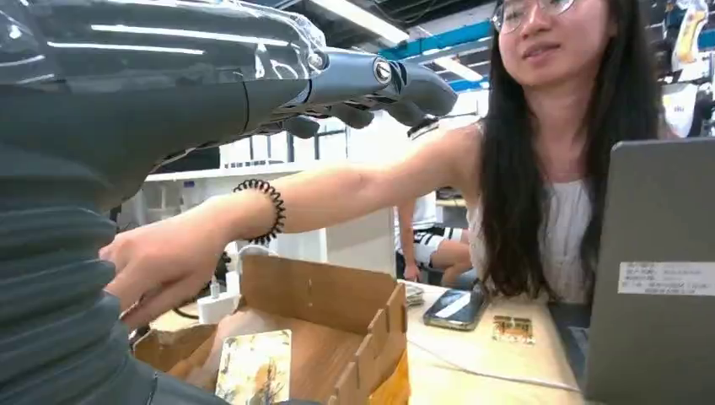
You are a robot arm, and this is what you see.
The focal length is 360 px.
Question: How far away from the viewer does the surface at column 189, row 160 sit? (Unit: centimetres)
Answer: 107.7 cm

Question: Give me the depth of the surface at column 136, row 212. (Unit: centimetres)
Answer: 131.6 cm

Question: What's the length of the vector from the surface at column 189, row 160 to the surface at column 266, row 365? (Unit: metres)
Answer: 0.956 m

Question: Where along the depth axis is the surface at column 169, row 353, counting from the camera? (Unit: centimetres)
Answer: 34.4 cm

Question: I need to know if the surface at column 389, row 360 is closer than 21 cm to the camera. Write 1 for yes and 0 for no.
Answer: 0

